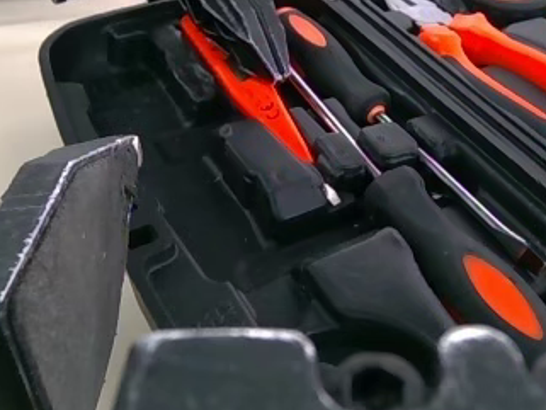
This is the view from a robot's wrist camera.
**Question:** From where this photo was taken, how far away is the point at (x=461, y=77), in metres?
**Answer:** 0.276 metres

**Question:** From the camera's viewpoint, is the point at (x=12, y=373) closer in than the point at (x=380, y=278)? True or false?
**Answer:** true

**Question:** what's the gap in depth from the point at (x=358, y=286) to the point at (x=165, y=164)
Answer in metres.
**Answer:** 0.054 metres

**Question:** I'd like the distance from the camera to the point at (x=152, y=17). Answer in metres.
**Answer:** 0.297 metres

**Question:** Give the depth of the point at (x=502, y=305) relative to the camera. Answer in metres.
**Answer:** 0.196 metres

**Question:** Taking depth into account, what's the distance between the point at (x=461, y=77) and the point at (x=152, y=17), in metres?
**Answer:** 0.138 metres

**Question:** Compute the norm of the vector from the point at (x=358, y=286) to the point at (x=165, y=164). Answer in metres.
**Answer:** 0.094 metres

